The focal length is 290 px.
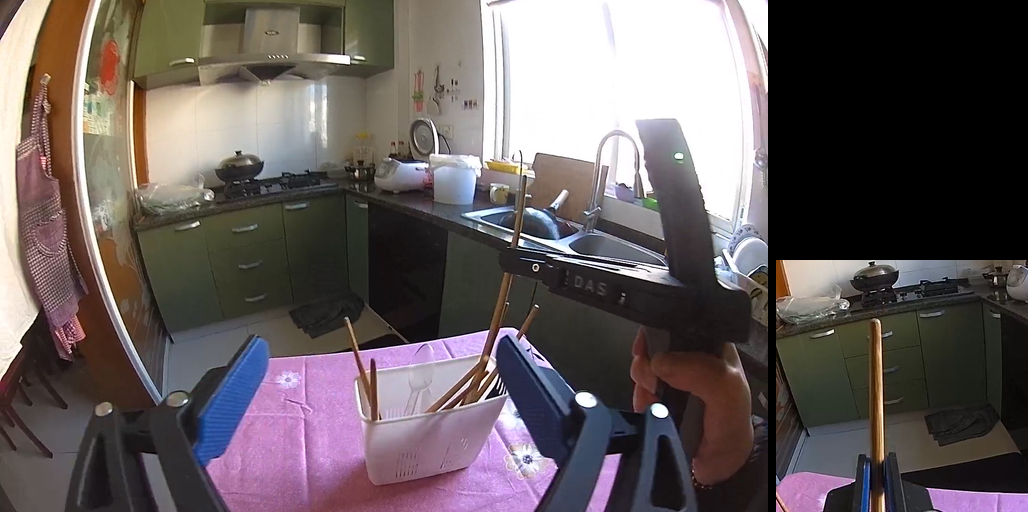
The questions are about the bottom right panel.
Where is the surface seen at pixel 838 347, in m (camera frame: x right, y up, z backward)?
(-0.379, 0.234, -1.672)

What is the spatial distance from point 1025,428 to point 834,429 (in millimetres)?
1274

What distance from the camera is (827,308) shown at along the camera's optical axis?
1685 millimetres

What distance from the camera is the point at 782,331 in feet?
5.264

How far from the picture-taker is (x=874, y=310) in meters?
1.593

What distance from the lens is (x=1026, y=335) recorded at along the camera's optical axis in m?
1.116

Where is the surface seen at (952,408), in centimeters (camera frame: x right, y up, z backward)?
(35.7, -15.1, -196.7)

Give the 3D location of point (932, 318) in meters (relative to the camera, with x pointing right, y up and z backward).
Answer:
(0.181, 0.396, -1.637)

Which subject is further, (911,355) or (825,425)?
(825,425)

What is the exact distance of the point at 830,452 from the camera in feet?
5.810

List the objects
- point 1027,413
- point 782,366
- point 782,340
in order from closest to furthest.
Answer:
point 1027,413 < point 782,340 < point 782,366

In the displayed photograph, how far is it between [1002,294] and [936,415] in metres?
0.914

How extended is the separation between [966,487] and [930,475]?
8.46 inches

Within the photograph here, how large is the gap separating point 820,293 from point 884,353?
0.790 metres

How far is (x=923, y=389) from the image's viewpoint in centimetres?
185.0

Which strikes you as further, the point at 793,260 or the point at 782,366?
the point at 793,260

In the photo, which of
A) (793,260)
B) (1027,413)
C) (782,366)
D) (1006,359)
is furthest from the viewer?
(793,260)

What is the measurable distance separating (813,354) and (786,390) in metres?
0.329

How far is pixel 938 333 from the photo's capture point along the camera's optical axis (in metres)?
1.684

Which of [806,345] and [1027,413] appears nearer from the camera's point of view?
[1027,413]

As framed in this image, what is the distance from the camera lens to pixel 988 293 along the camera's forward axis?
1.617 meters

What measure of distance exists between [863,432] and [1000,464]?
3.101 ft

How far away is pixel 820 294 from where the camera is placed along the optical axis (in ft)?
6.680
